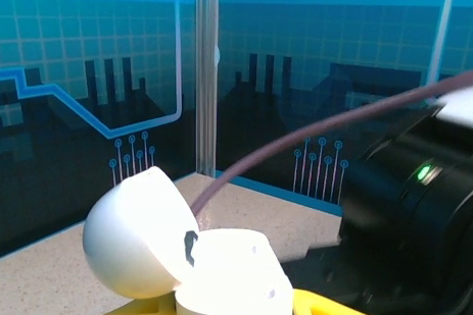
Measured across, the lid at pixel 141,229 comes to 2.2 centimeters.
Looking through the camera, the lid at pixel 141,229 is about 6.5 centimeters away.
